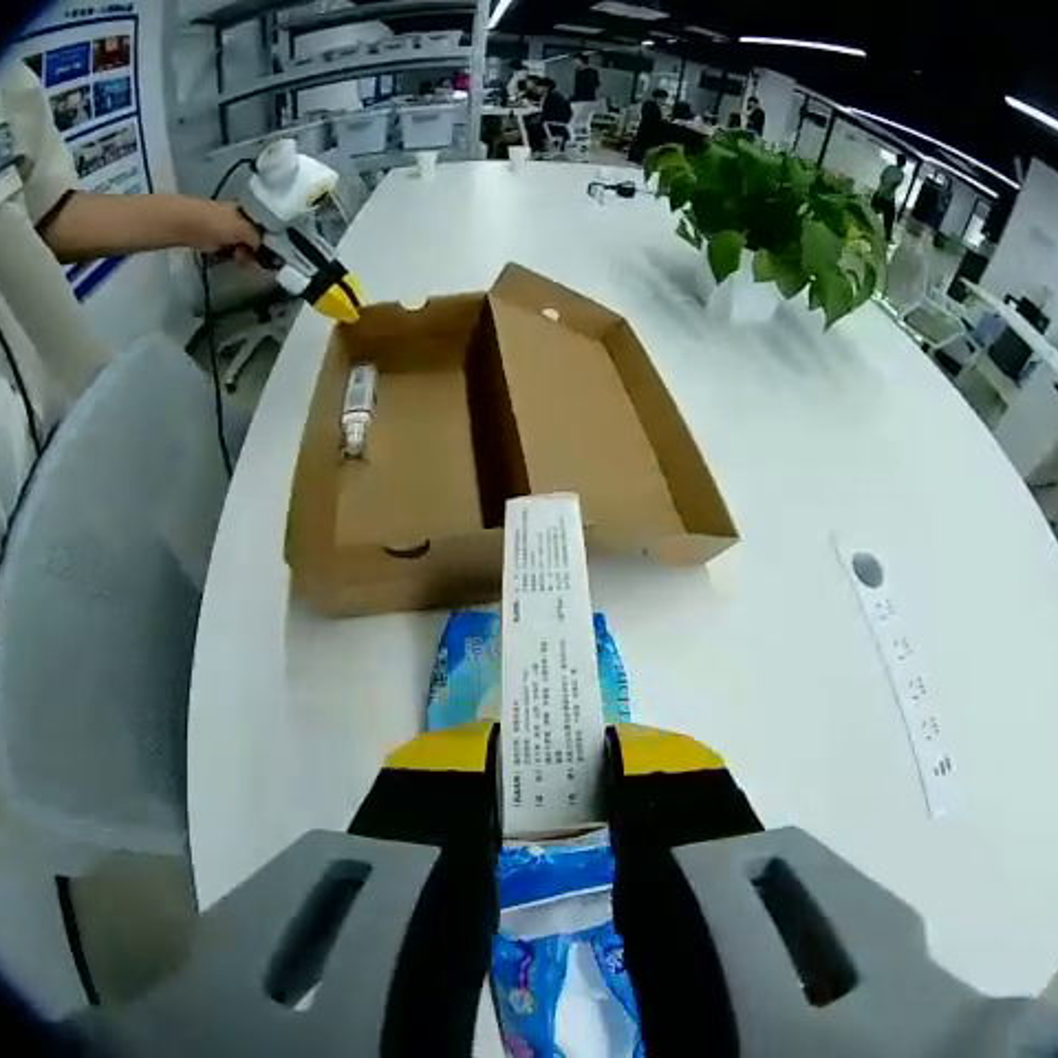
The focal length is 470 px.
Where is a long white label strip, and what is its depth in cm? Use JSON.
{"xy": [549, 662], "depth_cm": 11.7}
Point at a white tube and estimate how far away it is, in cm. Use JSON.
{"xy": [358, 411], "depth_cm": 39.4}
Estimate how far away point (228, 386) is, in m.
1.514
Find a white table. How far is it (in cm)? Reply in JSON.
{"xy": [840, 441], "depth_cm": 48.4}
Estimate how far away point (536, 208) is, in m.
0.891
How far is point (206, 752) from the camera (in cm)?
23.2
